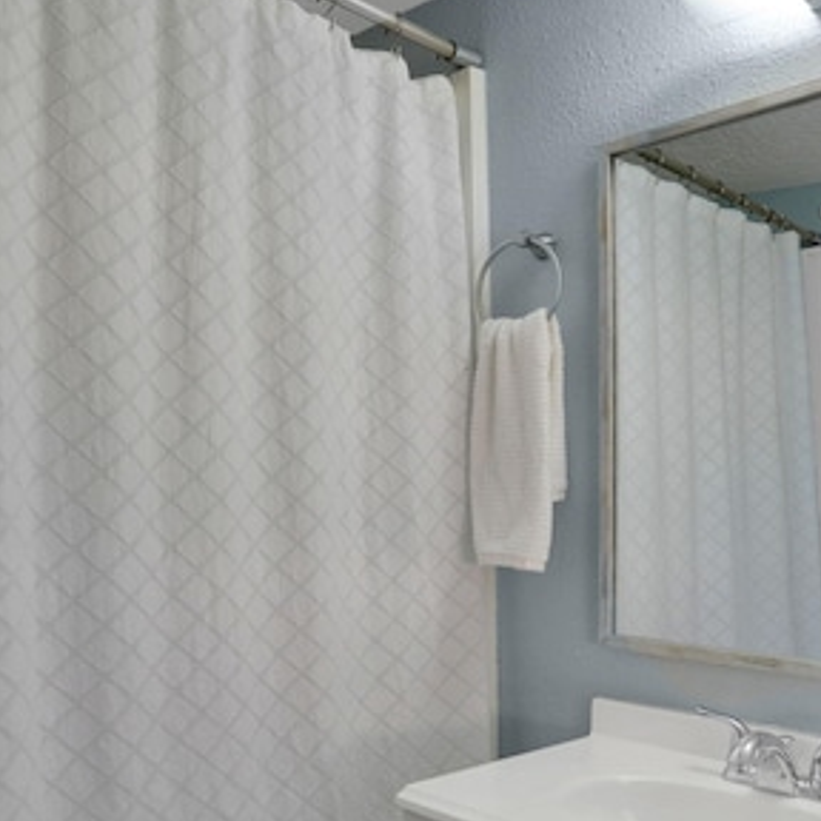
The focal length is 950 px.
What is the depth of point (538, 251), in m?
1.765
